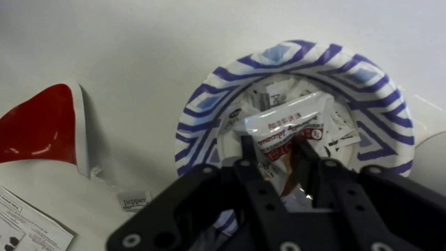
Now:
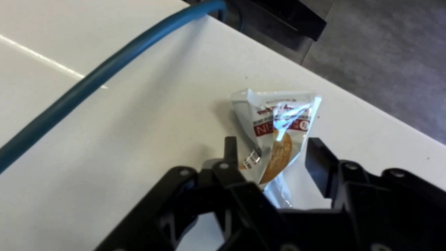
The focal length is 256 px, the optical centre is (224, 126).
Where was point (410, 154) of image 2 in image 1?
out of view
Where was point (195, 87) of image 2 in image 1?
out of view
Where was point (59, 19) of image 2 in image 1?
out of view
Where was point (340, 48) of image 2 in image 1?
out of view
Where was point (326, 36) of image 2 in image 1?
out of view
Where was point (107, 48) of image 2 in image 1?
out of view
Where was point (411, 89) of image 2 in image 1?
out of view
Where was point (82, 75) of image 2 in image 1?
out of view
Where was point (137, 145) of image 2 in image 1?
out of view
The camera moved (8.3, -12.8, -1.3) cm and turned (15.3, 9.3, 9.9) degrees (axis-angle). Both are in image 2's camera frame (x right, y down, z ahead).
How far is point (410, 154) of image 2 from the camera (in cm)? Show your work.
Same point in image 1: out of view, so can't triangulate
Depth: about 20.3 cm
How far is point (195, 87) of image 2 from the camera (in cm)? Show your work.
Same point in image 1: out of view, so can't triangulate
Depth: about 18.3 cm
